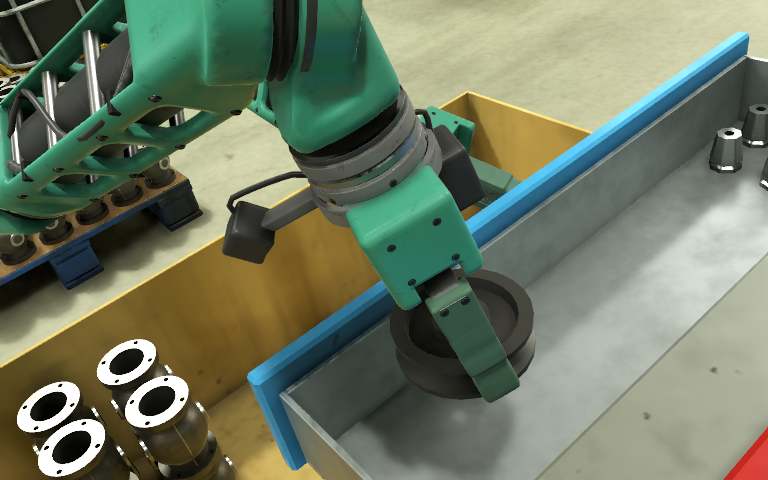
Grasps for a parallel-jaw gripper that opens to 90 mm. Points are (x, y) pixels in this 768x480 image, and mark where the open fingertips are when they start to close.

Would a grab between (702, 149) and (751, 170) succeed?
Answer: No

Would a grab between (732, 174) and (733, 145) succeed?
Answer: Yes

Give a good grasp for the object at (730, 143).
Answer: [[709, 176], [747, 144]]

